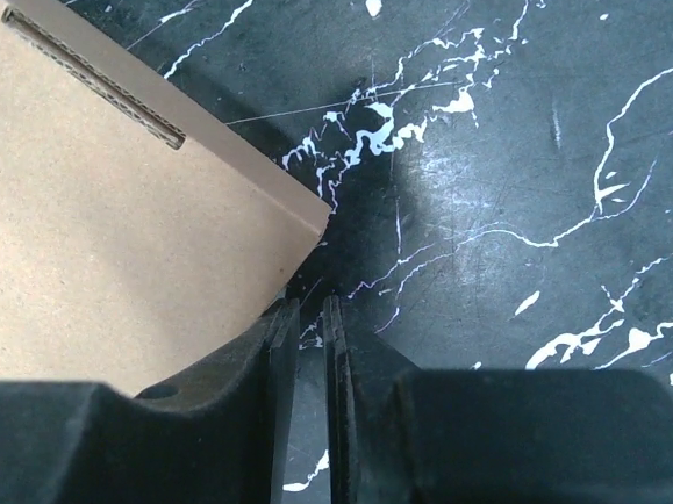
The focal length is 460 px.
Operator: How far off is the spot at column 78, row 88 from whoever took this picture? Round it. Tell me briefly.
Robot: Approximately 11 centimeters.
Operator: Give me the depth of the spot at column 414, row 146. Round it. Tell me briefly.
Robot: Around 14 centimeters.
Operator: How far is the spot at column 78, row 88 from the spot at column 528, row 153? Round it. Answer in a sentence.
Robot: The distance is about 12 centimeters.
